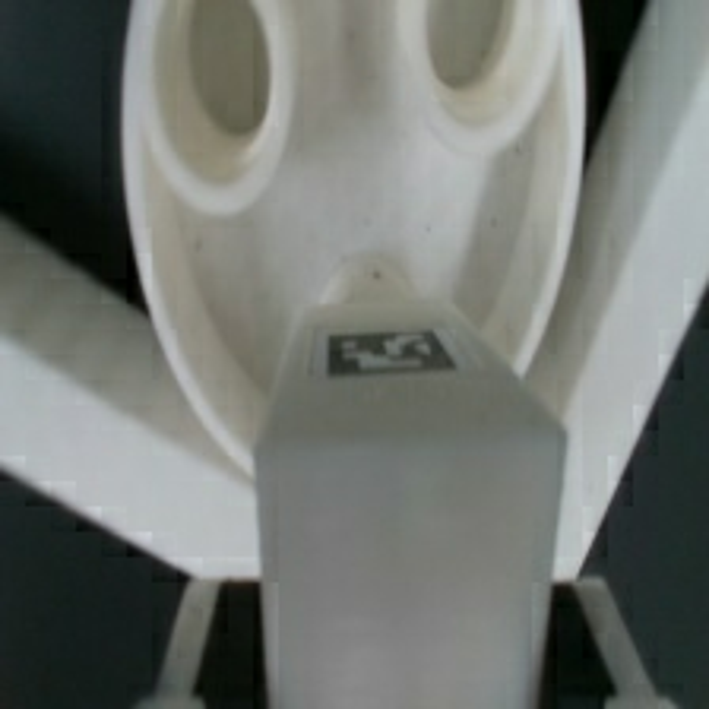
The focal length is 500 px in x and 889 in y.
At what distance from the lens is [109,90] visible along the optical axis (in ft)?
0.43

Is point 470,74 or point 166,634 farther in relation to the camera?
point 166,634

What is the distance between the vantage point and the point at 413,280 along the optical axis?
0.482 ft

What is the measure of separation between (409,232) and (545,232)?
3.7cm

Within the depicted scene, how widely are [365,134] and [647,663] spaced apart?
155 mm

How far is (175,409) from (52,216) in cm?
4.8

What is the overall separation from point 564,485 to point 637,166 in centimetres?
4.9

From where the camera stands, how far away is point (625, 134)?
0.13 metres

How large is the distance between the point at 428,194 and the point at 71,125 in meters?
0.10

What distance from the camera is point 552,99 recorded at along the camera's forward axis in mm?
127

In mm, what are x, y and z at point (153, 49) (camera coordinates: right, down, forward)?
(-46, -38, 112)

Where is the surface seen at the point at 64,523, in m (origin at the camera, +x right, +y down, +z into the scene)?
(-0.096, 0.032, 0.163)

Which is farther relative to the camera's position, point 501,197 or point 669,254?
point 501,197

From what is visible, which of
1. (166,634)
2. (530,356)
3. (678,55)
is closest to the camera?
(678,55)

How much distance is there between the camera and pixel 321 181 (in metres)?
0.14

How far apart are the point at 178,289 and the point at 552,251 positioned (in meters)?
0.10

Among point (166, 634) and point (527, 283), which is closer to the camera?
point (527, 283)

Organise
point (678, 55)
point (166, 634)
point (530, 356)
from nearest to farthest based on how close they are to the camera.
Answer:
point (678, 55)
point (530, 356)
point (166, 634)

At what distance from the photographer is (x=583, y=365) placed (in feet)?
0.41

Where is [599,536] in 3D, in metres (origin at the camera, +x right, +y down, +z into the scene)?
(0.083, 0.037, 0.174)

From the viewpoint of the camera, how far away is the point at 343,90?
134 mm

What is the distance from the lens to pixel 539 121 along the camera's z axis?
13.1 centimetres

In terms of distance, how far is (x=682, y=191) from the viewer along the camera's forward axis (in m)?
0.12
